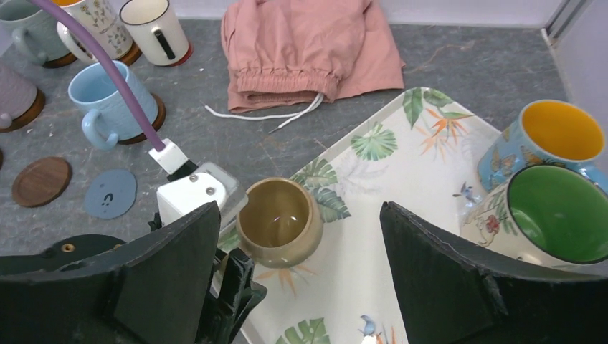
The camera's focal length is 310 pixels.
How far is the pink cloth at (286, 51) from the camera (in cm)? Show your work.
True span: about 29.2 cm
Opposite edges: (225, 58), (394, 40)
Span in the image = sqrt((394 - 225)^2 + (58 - 40)^2) = 170 px
Distance = focal length * true span / span in the image = 310 * 29.2 / 170 = 53.2 cm
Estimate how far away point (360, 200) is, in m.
0.432
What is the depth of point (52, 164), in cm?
50.4
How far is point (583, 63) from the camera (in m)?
0.535
